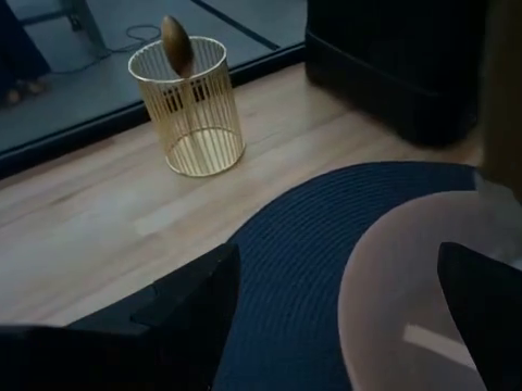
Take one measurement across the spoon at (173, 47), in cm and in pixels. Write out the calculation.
Actual size ≈ 1.8 cm
Edge pixels: (164, 51), (191, 42)
Apparent size = √((191 − 164)² + (51 − 42)²) = 28 px
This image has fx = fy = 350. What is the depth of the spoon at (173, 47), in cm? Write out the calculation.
Depth = focal length × actual size ÷ apparent size = 350 × 1.8 ÷ 28 = 22.5 cm
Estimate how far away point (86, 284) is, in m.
0.256
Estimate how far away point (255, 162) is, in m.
0.350
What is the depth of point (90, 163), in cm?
34.6
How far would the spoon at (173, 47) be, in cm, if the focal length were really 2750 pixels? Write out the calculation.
Depth = focal length × actual size ÷ apparent size = 2750 × 1.8 ÷ 28 = 176.8 cm
